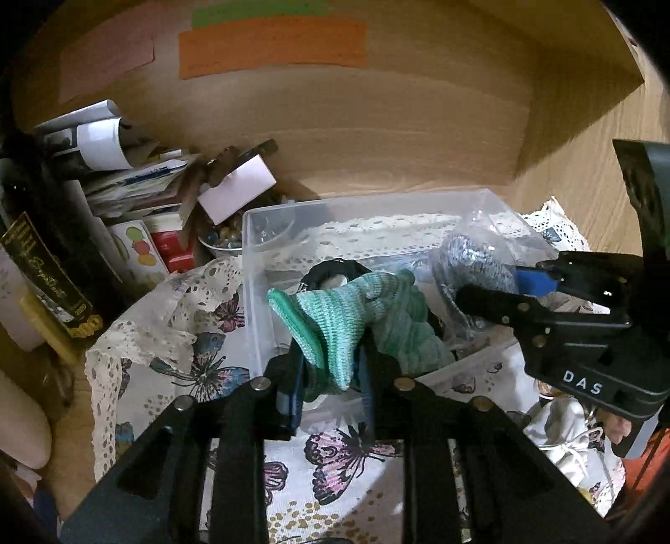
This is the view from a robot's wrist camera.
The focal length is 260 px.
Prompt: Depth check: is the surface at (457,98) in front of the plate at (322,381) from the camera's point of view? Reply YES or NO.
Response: I can't find the plate in this picture.

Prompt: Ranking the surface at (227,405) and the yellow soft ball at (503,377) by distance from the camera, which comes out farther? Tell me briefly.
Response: I don't see the yellow soft ball anywhere in the frame.

